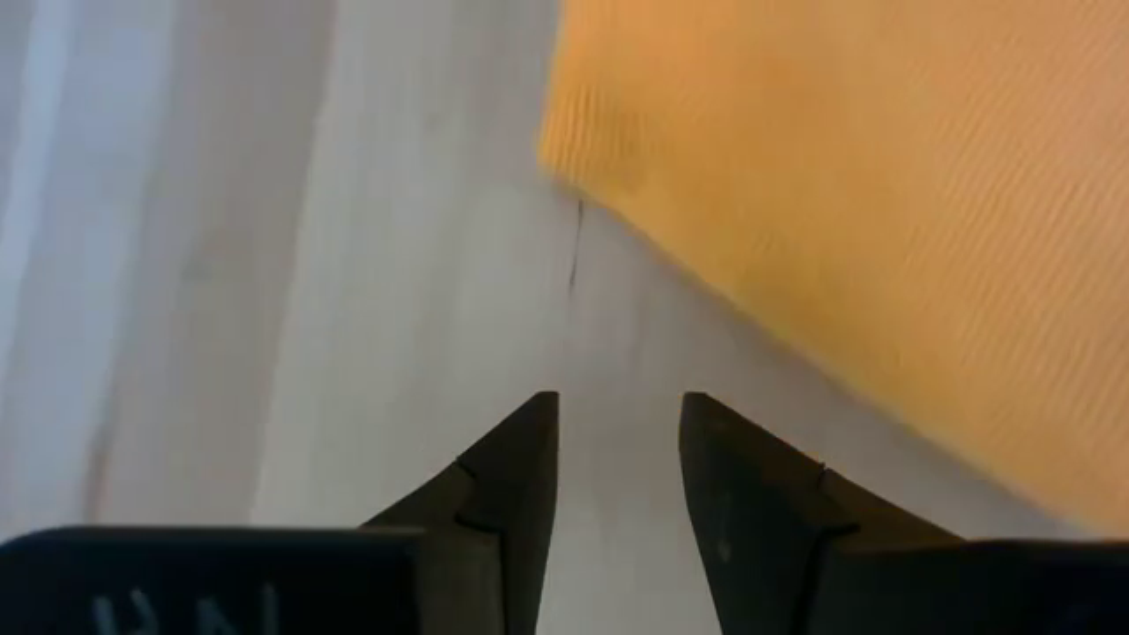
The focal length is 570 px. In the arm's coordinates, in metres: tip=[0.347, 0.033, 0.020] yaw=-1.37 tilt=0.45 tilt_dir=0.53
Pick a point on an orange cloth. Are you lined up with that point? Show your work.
Orange cloth: pixel (865, 231)
Where the gripper would land: (629, 413)
Gap right in the image ≈ 0.051 m
Gap up in the image ≈ 0.040 m
Image right, in the arm's axes = (cos(yaw), sin(yaw)) = (cos(-1.37), sin(-1.37)) = (0.199, -0.980)
Image up, in the arm's axes = (-sin(yaw), cos(yaw)) = (0.980, 0.199)
Move = gap right × image right + gap up × image up = 0.051 × (0.199, -0.980) + 0.040 × (0.980, 0.199) = (0.049, -0.042) m
Goal = tip + move = (0.347, 0.033) + (0.049, -0.042) = (0.396, -0.009) m
Distance to move = √(0.049² + (-0.042)²) = 0.065 m
Lined up (within 0.02 m)? 0.065 ≥ 0.02, so no
